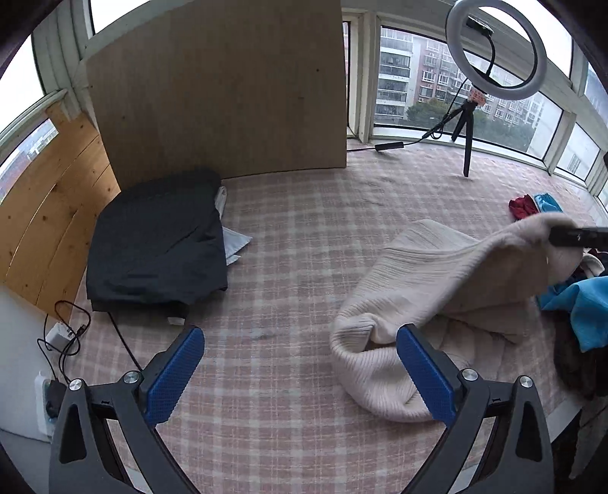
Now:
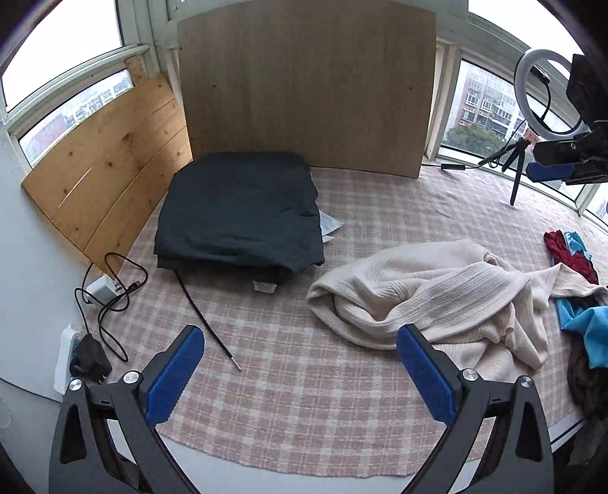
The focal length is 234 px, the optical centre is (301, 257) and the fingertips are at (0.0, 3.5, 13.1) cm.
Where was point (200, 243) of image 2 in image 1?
[115, 286]
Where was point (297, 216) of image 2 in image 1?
[194, 242]
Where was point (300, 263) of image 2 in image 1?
[197, 294]
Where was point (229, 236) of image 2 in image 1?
[136, 275]
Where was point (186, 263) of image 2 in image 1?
[111, 305]
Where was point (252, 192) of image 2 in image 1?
[157, 224]
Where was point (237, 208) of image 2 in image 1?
[143, 244]
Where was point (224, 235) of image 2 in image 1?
[132, 275]
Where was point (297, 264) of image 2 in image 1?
[194, 296]
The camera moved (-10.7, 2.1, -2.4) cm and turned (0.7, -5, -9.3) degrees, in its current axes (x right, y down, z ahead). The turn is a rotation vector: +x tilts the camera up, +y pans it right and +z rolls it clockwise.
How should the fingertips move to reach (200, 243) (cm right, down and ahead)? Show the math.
In image 1: (115, 286)
Lens distortion: too large to triangulate
Depth ≈ 29.7 cm
Right of the camera ≈ -13.8 cm
Down from the camera ≈ -1.9 cm
Offset = (right, down, depth) - fingertips = (-13.8, -1.9, 29.7) - (0.0, 3.5, 13.1) = (-13.8, -5.4, 16.6) cm
Would the fingertips close on that exact spot? no
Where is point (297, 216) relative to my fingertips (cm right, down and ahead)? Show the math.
In image 1: (194, 242)
Lens distortion: too large to triangulate
Depth ≈ 32.7 cm
Right of the camera ≈ -0.6 cm
Down from the camera ≈ -5.9 cm
Offset = (right, down, depth) - fingertips = (-0.6, -5.9, 32.7) - (0.0, 3.5, 13.1) = (-0.6, -9.4, 19.6) cm
Would the fingertips close on that exact spot? no
